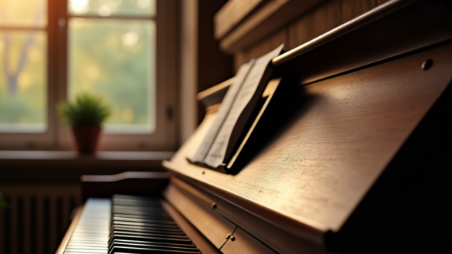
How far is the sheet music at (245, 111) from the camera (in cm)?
131.9
